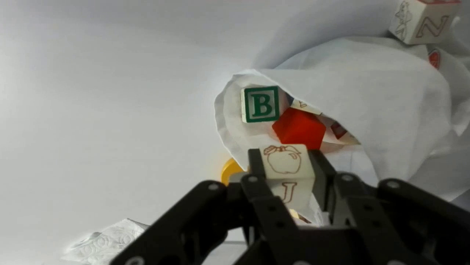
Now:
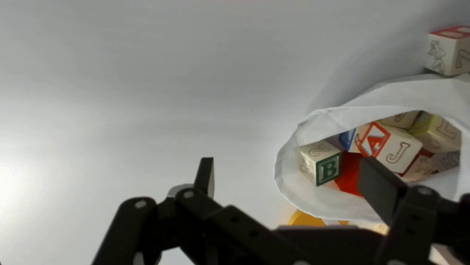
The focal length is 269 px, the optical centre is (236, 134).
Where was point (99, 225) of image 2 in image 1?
[9, 144]
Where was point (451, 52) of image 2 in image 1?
[417, 18]
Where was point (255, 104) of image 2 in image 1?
[201, 35]
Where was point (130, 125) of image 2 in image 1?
[41, 31]
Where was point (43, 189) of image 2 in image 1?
out of view
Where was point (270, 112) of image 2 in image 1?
[217, 48]
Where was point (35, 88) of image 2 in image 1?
out of view
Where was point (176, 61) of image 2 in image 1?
out of view
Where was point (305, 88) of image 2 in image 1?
[259, 28]
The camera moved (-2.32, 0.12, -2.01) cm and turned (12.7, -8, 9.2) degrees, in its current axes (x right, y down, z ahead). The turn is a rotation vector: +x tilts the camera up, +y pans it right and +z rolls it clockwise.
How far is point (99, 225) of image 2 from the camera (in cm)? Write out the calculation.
In image 1: (9, 144)
Lens distortion: small
Corrected for the turn = (9, 144) rotated by (-12.7, 8, -9.2) degrees = (67, 233)
Disparity in x = 67 − 99 = -32 px
Pixels from centre = 67 − 236 = -169 px
Depth = (focal length × move right − pixels from centre × move ahead) / disparity = (269 × (-2.32) − (-169) × (-2.01)) / (-32) = (-624.08 − 339.69) / (-32) = -963.77 / (-32) = 30.1 cm
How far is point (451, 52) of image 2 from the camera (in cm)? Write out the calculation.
In image 1: (417, 18)
Lens distortion: small
Corrected for the turn = (417, 18) rotated by (-12.7, 8, -9.2) degrees = (441, 45)
Disparity in x = 441 − 451 = -10 px
Pixels from centre = 441 − 236 = 205 px
Depth = (focal length × move right − pixels from centre × move ahead) / disparity = (269 × (-2.32) − 205 × (-2.01)) / (-10) = (-624.08 − (-412.05)) / (-10) = -212.03 / (-10) = 21.2 cm
